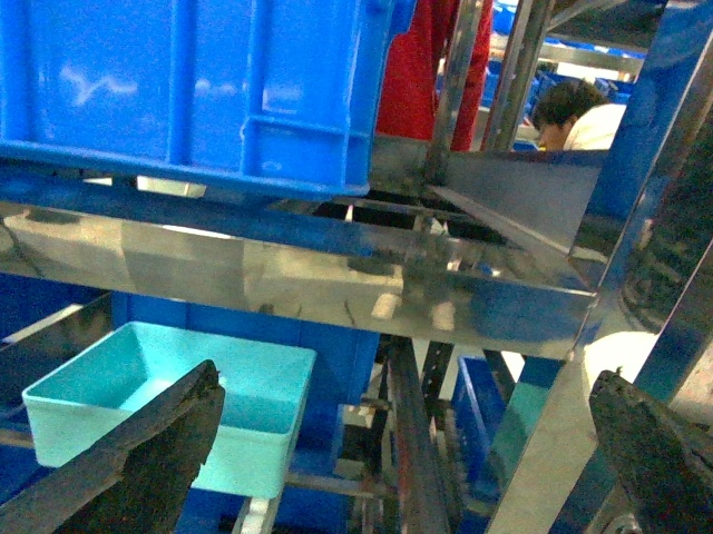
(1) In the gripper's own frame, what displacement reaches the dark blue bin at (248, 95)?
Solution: 5.6 centimetres left, then 4.4 centimetres up, then 10.9 centimetres forward
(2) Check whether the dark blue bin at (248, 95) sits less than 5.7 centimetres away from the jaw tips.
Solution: no
